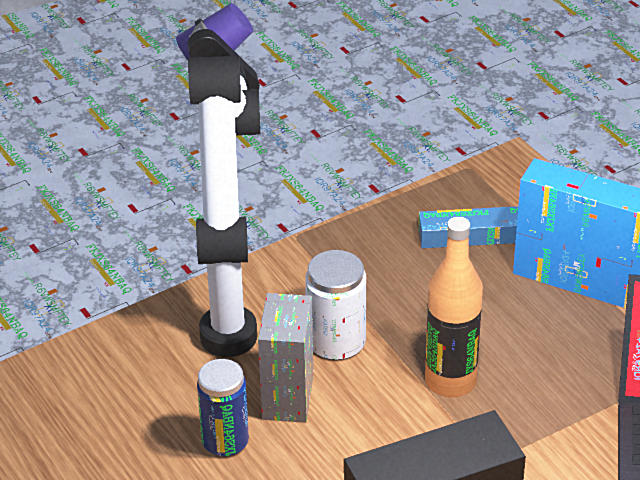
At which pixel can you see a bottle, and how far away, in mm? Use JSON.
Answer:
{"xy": [454, 318], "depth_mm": 2431}

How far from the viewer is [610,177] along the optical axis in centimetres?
431.0

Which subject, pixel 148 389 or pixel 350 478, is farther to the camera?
pixel 148 389

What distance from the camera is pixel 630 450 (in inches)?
96.02

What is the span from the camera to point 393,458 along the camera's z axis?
2365 millimetres

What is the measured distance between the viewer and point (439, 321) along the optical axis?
2.445 m

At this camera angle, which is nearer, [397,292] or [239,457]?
[239,457]

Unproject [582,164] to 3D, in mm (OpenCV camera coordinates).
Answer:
(655, -188, 4349)

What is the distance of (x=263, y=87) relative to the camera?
4.610m

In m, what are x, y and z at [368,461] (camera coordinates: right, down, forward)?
(0.066, 0.300, 2.362)

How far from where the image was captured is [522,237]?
267.7 cm

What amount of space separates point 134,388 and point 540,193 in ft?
2.194

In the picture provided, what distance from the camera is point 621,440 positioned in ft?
8.048

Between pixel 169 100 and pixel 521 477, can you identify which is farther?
pixel 169 100

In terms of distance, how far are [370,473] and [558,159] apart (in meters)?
2.151

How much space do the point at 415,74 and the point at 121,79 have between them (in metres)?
0.784

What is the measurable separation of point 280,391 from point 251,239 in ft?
5.599

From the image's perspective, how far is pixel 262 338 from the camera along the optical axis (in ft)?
7.877
